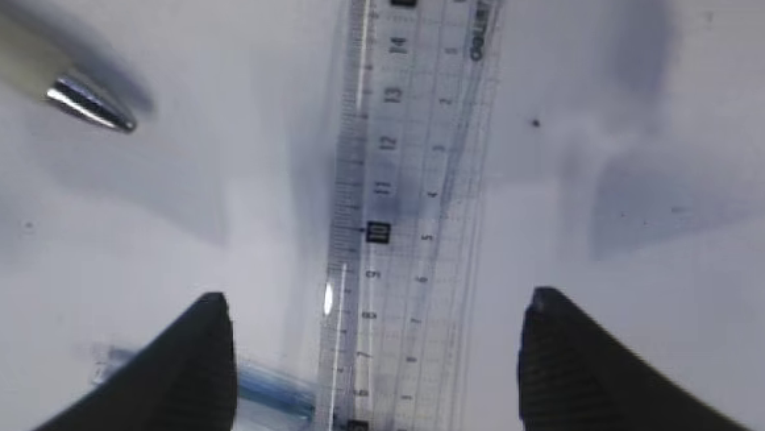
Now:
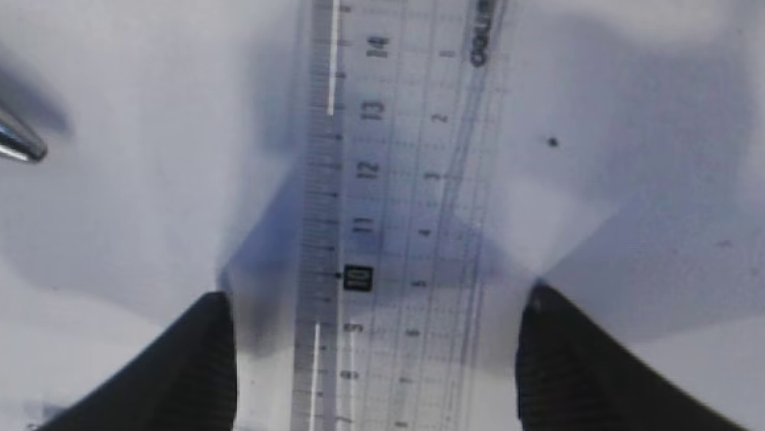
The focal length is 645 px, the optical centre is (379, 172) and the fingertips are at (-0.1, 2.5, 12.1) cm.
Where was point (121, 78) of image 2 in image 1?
[198, 69]
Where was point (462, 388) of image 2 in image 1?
[463, 326]
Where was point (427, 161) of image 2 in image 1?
[435, 136]
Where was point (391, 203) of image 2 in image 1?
[406, 170]
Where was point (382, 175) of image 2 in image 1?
[399, 147]
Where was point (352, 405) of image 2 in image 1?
[370, 342]
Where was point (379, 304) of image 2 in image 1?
[395, 255]
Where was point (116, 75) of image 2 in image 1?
[194, 67]
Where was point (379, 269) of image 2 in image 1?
[395, 225]
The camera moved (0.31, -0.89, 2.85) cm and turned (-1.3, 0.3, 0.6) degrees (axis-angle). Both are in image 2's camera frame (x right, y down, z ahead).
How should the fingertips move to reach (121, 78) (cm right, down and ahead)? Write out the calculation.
In image 1: (198, 69)
Lens distortion: small
Corrected for the turn = (198, 69) rotated by (1.3, -0.3, -0.6) degrees = (192, 56)
Disparity in x = 192 - 121 = 71 px
Pixels from centre = 192 - 379 = -187 px
Depth = (focal length × move right - pixels from centre × move ahead) / disparity = (645 × 0.31 - (-187) × 2.85) / 71 = (199.95 - (-532.95)) / 71 = 732.9 / 71 = 10.3 cm
Right of the camera = (x - centre x) × depth / focal length = (121 - 379) × 10.3 / 645 = -4.1 cm
Down from the camera = (y - centre y) × depth / focal length = (78 - 172) × 10.3 / 645 = -1.5 cm
Offset = (right, down, depth) - fingertips = (-4.1, -1.5, 10.3) - (-0.1, 2.5, 12.1) = (-4.0, -4.0, -1.8) cm
Between the fingers? no
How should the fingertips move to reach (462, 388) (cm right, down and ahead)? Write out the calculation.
In image 1: (463, 326)
Lens distortion: small
Corrected for the turn = (463, 326) rotated by (1.3, -0.3, -0.6) degrees = (461, 310)
Disparity in y = 310 - 388 = -78 px
Pixels from centre = 310 - 172 = 138 px
Depth = (focal length × move down - pixels from centre × move ahead) / disparity = (645 × (-0.89) - 138 × 2.85) / (-78) = (-574.05 - 393.3) / (-78) = -967.35 / (-78) = 12.4 cm
Right of the camera = (x - centre x) × depth / focal length = (462 - 379) × 12.4 / 645 = 1.6 cm
Down from the camera = (y - centre y) × depth / focal length = (388 - 172) × 12.4 / 645 = 4.2 cm
Offset = (right, down, depth) - fingertips = (1.6, 4.2, 12.4) - (-0.1, 2.5, 12.1) = (1.7, 1.7, 0.3) cm
Between the fingers? maybe
